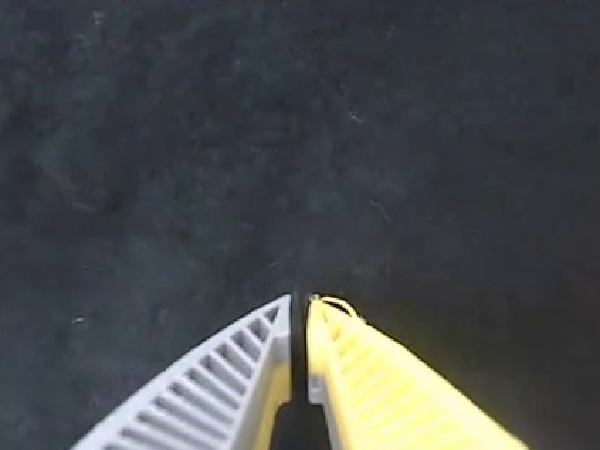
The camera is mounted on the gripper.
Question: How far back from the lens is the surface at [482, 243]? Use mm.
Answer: About 142 mm.

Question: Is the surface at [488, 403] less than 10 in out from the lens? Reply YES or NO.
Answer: YES

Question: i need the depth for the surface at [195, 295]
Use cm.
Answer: I'd estimate 14.2 cm.

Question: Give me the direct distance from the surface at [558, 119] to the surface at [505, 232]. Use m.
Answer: Best guess: 0.029 m.

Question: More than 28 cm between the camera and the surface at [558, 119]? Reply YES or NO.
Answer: NO

